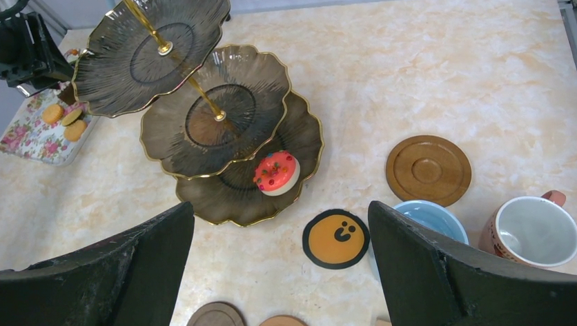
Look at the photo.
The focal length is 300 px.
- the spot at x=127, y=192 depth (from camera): 526 mm.
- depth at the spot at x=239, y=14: 673 mm.
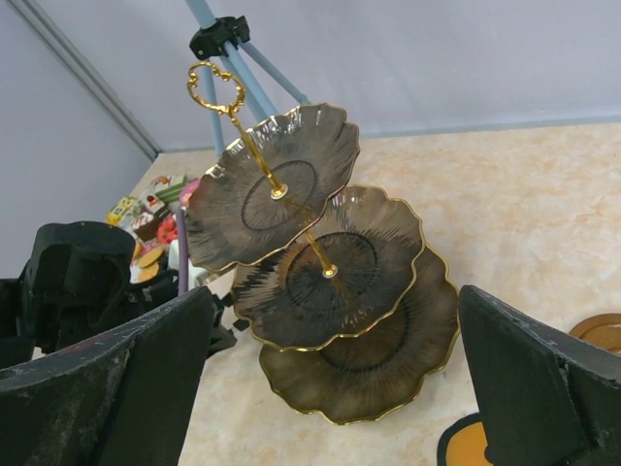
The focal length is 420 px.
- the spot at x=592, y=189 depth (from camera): 506 mm.
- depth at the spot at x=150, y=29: 770 mm.
